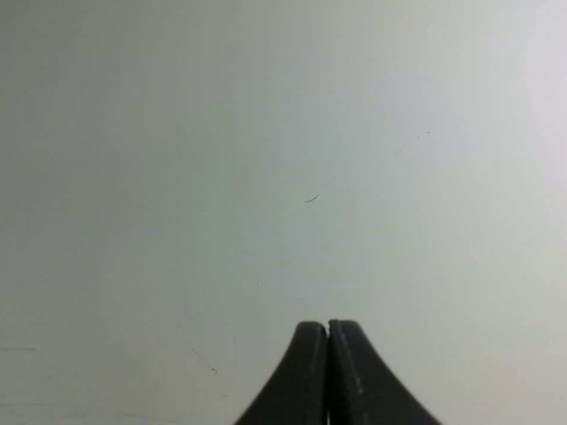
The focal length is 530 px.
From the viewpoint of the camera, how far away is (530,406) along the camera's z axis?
3.21 inches

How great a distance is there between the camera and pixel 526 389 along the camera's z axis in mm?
87

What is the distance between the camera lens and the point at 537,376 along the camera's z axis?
0.301 ft

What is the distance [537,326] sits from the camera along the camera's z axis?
1.106ft

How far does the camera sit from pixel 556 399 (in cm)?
8.4
